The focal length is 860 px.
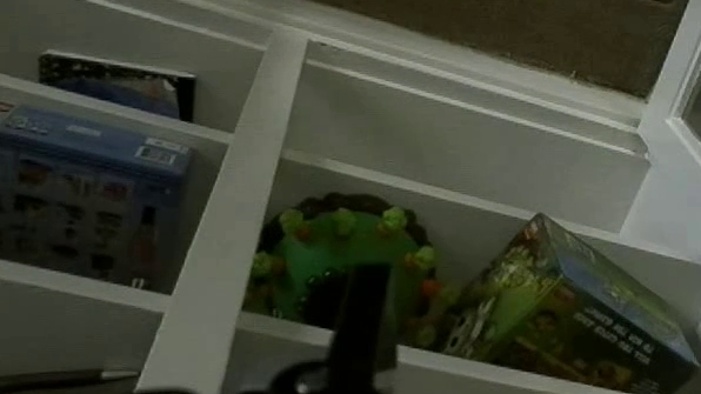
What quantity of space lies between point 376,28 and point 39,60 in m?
0.44

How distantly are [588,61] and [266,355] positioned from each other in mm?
823

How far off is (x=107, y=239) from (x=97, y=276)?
0.04m

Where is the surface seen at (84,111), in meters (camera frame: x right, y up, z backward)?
(-0.252, 0.083, -0.869)

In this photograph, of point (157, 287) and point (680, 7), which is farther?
point (680, 7)

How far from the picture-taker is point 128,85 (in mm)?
1153

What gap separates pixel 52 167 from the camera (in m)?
0.82

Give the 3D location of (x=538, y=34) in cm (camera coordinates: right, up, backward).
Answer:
(27.5, 23.9, -123.9)

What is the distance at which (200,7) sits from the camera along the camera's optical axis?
1.15 metres

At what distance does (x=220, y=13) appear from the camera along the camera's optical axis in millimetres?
1153

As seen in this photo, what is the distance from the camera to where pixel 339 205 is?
87.3 cm

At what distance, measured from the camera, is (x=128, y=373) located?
633 millimetres

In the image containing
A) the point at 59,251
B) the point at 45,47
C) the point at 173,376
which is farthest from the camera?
the point at 45,47

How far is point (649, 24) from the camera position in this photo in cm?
122.9

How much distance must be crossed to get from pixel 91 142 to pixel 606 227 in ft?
2.50

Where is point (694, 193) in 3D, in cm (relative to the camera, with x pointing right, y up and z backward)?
(42.2, 0.4, -101.6)

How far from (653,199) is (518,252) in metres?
0.36

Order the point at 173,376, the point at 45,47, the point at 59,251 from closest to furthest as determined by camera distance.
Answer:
the point at 173,376 < the point at 59,251 < the point at 45,47

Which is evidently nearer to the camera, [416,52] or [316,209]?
[316,209]

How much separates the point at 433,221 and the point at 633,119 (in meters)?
0.47

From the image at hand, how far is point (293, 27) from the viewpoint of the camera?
1161 millimetres

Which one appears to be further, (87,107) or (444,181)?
(444,181)

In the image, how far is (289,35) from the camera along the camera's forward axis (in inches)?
44.61
